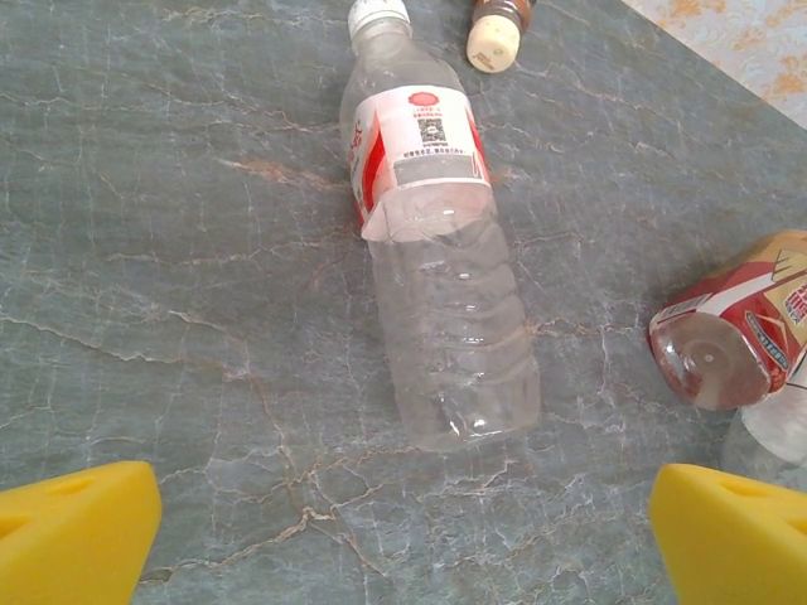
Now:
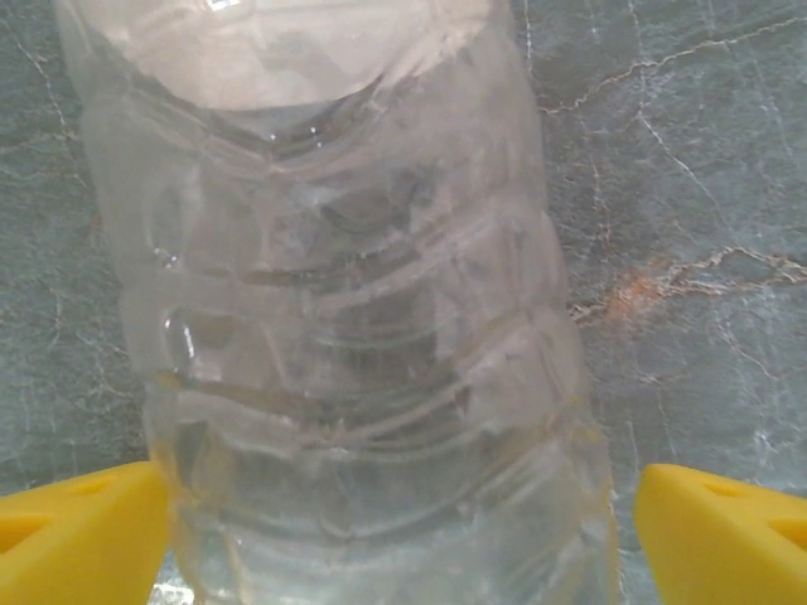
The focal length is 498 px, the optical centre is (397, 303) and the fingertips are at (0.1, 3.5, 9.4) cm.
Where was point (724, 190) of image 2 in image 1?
[552, 294]
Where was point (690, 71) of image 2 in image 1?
[535, 247]
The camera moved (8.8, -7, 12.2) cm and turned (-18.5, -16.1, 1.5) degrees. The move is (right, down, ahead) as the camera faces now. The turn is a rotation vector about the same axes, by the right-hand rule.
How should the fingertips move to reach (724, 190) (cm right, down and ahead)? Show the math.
Match in image 1: (552, 294)
Lens distortion: small
Without the rotation = (552, 294) rotated by (18.5, 16.1, -1.5) degrees = (742, 103)
Disparity in y = 103 - 190 = -87 px
Pixels from centre = 103 - 303 = -200 px
Depth = (focal length * move down - pixels from centre * move ahead) / disparity = (498 * (-7) - (-200) * 12.2) / (-87) = (-3486 - (-2440)) / (-87) = -1046 / (-87) = 12.0 cm
Right of the camera ~ 8.0 cm
Down from the camera ~ -2.8 cm
From the fingertips = (right, down, depth) - fingertips = (8.0, -2.8, 12.0) - (0.1, 3.5, 9.4) = (7.9, -6.3, 2.6) cm
Would closing now pinch that exact spot? no
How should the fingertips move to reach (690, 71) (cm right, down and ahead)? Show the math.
Match in image 1: (535, 247)
Lens distortion: small, but there's too little parallax to triangulate reliably
Depth by eye ~ 12.3 cm
Right of the camera = (x - centre x) * depth / focal length = (690 - 397) * 12.3 / 498 = 7.2 cm
Down from the camera = (y - centre y) * depth / focal length = (71 - 303) * 12.3 / 498 = -5.7 cm
From the fingertips = (right, down, depth) - fingertips = (7.2, -5.7, 12.3) - (0.1, 3.5, 9.4) = (7.1, -9.2, 2.9) cm
Would closing now pinch that exact spot? no
